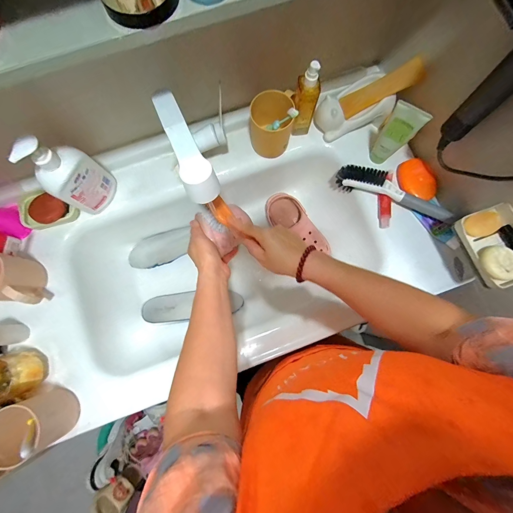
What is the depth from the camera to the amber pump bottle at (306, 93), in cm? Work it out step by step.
Edge pixels: (316, 59), (293, 135)
Actual span parallel to the image plane ≈ 15.1 cm
Span in pixels = √((316 - 293)² + (135 - 59)²) = 79 px
Focal length ≈ 270 px
Depth = focal length × actual span / span in pixels = 270 × 15.1 / 79 = 51.6 cm
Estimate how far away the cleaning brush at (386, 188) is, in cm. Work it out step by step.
Edge pixels: (334, 177), (454, 216)
Actual span parallel to the image plane ≈ 26.0 cm
Span in pixels = √((454 - 334)² + (216 - 177)²) = 126 px
Depth = focal length × actual span / span in pixels = 270 × 26.0 / 126 = 55.7 cm
